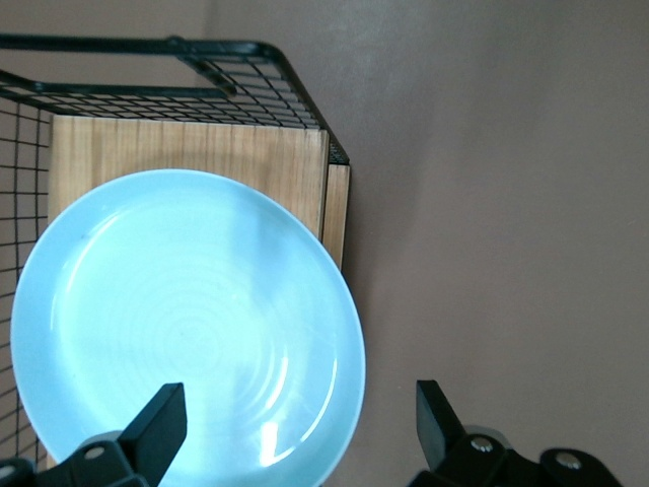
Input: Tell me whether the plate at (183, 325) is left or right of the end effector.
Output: left
